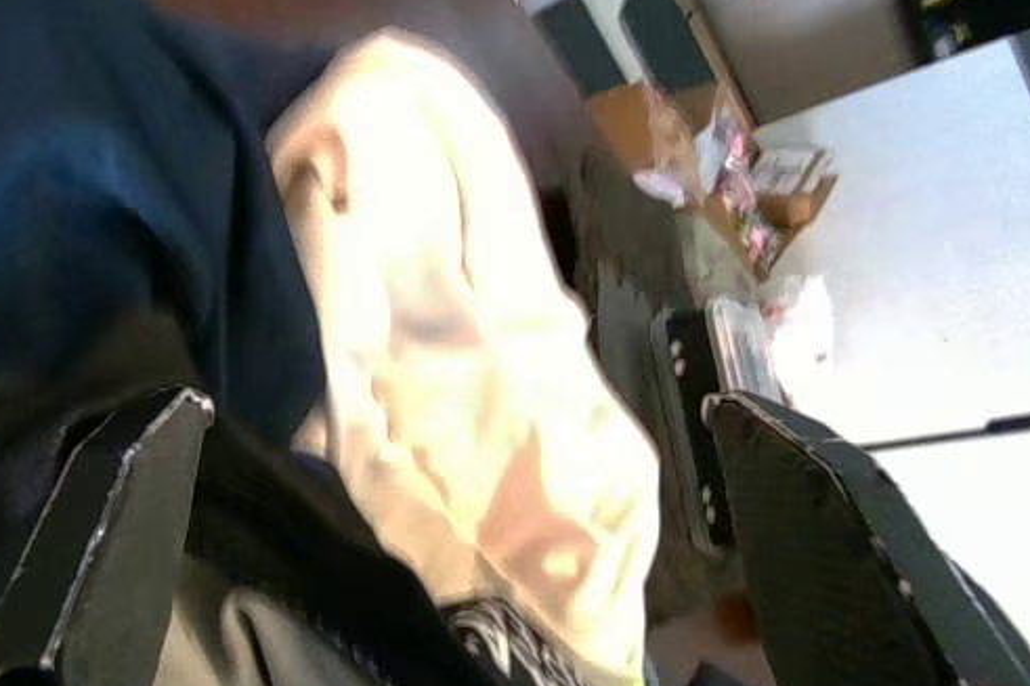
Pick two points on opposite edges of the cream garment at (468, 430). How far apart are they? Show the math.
True span ≈ 17.9 cm
Edge pixels: (311, 88), (572, 656)
Span in pixels = √((572 − 311)² + (656 − 88)²) = 625 px
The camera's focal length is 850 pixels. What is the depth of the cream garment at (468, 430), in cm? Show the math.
Depth = focal length × true span / span in pixels = 850 × 17.9 / 625 = 24.3 cm
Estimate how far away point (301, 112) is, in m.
0.249
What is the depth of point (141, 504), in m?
0.085
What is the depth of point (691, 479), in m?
0.514
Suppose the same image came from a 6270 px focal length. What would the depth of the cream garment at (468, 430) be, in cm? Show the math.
Depth = focal length × true span / span in pixels = 6270 × 17.9 / 625 = 179.6 cm
